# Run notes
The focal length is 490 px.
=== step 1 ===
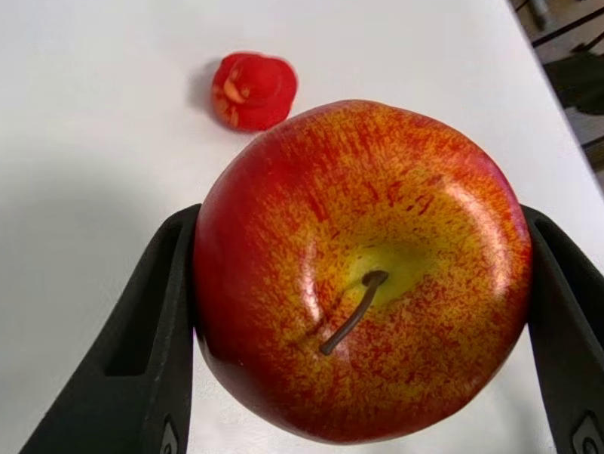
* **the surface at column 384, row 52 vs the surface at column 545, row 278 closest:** The surface at column 545, row 278
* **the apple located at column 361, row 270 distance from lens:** 4 in
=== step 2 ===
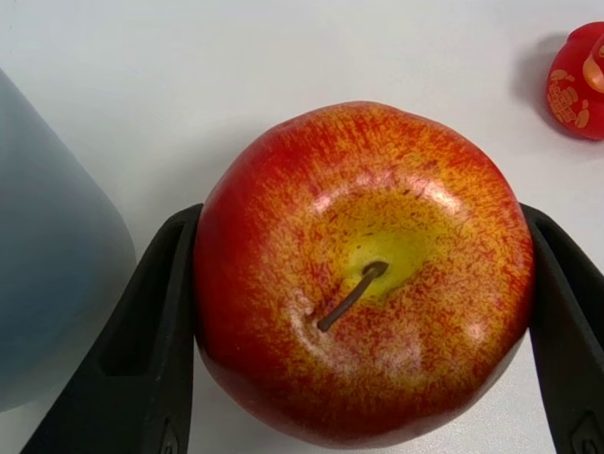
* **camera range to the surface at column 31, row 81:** 7 in
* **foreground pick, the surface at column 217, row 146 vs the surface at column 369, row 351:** The surface at column 369, row 351
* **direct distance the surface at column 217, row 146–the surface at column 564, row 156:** 5 in
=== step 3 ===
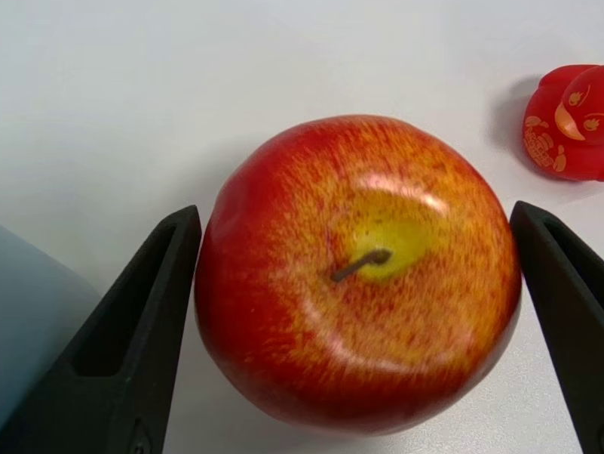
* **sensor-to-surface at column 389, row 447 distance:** 6 in
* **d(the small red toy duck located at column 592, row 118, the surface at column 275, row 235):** 5 in
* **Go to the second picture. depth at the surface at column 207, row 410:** 6 in
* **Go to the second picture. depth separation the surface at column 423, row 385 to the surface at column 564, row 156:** 4 in
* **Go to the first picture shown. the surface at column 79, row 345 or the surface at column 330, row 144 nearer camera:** The surface at column 330, row 144
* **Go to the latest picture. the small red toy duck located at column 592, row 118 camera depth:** 6 in
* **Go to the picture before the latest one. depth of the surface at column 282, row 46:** 7 in
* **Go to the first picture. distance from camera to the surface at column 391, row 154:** 4 in
